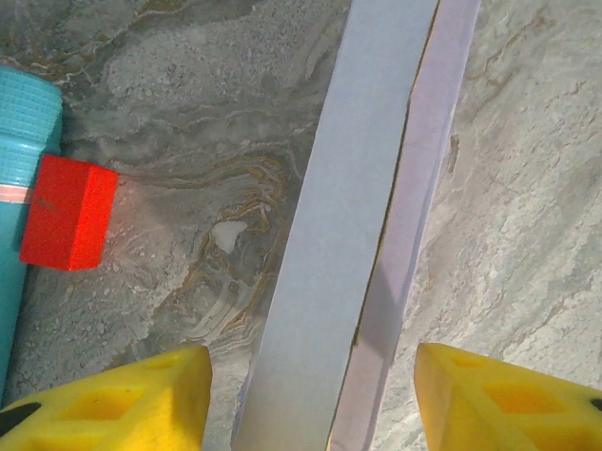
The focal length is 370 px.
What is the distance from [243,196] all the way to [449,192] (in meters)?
0.128

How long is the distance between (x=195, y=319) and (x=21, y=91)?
15.5cm

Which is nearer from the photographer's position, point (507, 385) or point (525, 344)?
point (507, 385)

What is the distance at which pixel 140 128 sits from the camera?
0.767 feet

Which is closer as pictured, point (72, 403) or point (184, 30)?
point (72, 403)

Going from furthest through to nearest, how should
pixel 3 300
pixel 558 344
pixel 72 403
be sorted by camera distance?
pixel 558 344 > pixel 3 300 > pixel 72 403

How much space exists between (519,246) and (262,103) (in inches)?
7.26

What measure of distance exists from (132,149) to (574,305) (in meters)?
0.292

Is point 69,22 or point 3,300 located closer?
point 3,300

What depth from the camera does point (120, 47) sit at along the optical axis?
0.236 metres

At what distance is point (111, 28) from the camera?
23.6 centimetres

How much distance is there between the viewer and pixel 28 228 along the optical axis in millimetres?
202

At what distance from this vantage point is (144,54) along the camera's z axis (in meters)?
0.236

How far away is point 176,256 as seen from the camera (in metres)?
0.230

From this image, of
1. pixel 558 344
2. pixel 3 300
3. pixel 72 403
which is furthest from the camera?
pixel 558 344

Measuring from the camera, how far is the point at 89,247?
0.707 feet

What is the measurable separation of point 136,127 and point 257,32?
0.318ft

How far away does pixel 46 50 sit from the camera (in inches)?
9.29

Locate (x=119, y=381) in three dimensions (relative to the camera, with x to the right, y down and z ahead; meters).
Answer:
(-0.035, 0.030, 0.072)

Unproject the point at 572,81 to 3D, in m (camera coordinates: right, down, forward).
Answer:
(0.174, -0.092, 0.233)

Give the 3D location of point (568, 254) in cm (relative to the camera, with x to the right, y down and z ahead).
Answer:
(16.7, 1.8, 22.9)

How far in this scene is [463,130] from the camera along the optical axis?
9.14 inches

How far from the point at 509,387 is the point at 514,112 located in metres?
0.215
